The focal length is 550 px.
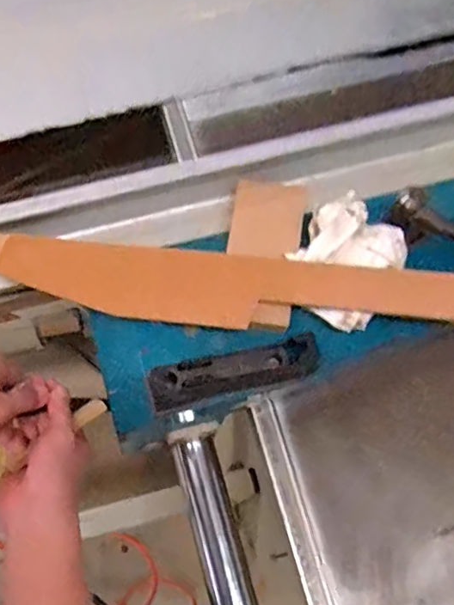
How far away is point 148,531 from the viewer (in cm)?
117.8

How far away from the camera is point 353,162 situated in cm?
58.5

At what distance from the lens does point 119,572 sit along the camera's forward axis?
113.6 centimetres

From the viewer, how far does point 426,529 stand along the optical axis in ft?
1.604

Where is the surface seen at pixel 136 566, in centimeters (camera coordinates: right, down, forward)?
(-20.2, 60.9, 114.5)

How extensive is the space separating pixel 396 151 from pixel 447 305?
0.164m

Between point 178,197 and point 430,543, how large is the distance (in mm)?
383

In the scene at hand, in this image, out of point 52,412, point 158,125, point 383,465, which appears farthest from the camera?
point 158,125

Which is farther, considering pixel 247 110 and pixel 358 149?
pixel 247 110

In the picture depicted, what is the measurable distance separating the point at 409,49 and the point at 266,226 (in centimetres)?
33.8

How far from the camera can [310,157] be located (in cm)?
56.6

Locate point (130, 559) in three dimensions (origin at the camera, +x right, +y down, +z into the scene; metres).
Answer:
(-0.217, 0.593, 1.150)

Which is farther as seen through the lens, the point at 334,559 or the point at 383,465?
the point at 383,465

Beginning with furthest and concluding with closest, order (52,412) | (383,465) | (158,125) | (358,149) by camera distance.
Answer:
(158,125), (358,149), (383,465), (52,412)

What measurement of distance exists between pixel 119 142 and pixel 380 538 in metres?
0.496

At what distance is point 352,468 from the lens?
1.692 ft

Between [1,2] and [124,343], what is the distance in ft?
1.744

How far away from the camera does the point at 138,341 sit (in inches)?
19.19

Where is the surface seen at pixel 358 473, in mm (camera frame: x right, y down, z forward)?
(120, 163, 514)

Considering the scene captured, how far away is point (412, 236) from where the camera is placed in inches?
22.28

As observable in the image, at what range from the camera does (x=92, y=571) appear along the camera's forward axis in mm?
1126

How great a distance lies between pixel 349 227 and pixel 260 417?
17.6 cm
